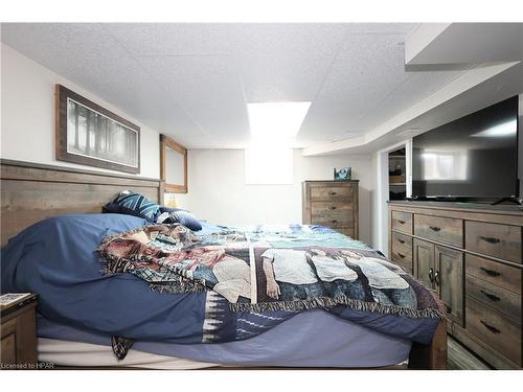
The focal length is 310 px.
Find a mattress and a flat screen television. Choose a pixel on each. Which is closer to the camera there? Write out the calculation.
Mattress: pixel (258, 350), depth ~ 131.5 cm
Flat screen television: pixel (470, 157), depth ~ 211.5 cm
Comparison: 131.5 < 211.5
Closer: mattress
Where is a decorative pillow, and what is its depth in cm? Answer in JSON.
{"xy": [133, 206], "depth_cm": 216.5}
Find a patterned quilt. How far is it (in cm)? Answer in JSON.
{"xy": [265, 271], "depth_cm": 139.2}
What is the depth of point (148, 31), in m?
1.458
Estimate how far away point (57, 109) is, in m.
1.796
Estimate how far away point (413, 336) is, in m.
1.272
